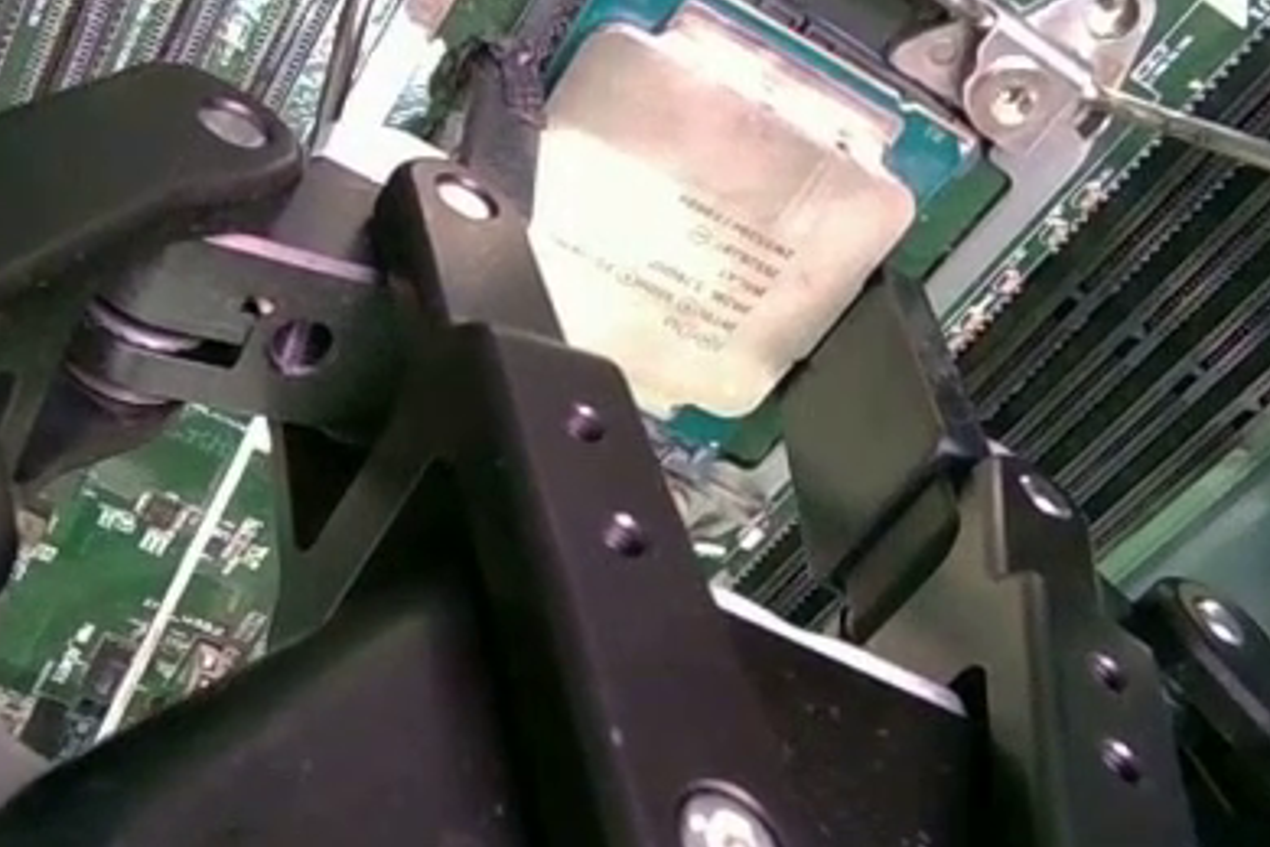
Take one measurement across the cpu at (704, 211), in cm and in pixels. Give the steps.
Actual size ~ 4.3 cm
Edge pixels: (543, 118), (851, 296)
Size in the image = sqrt((851 - 543)**2 + (296 - 118)**2) = 356 px
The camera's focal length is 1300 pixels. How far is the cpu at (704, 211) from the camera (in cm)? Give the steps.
Depth = focal length * actual size / size in the image = 1300 * 4.3 / 356 = 15.7 cm
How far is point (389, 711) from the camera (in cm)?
7.0
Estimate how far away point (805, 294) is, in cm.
15.4
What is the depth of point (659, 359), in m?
0.159
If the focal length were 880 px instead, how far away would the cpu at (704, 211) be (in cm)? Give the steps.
Depth = focal length * actual size / size in the image = 880 * 4.3 / 356 = 10.6 cm
